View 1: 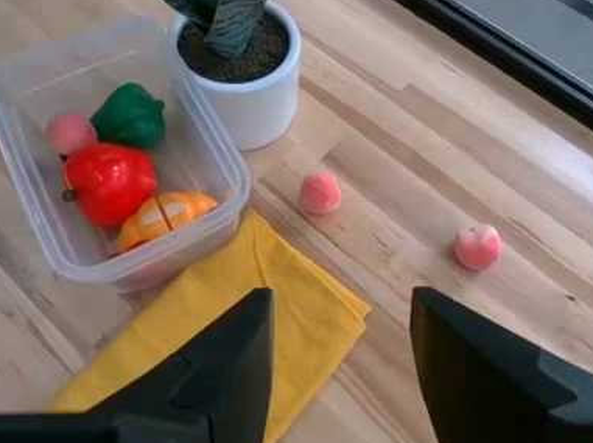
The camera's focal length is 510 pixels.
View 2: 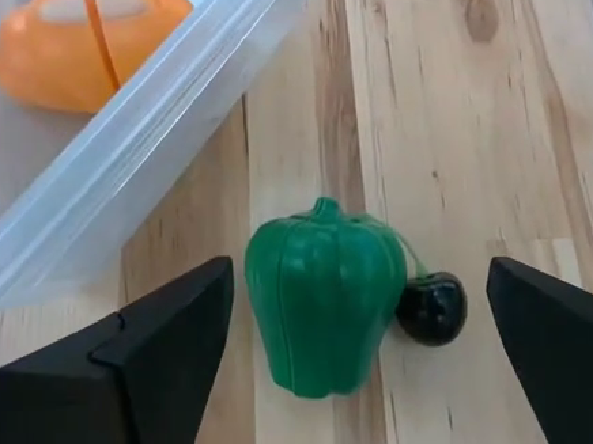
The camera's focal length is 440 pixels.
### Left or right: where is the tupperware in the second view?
left

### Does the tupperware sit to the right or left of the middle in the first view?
left

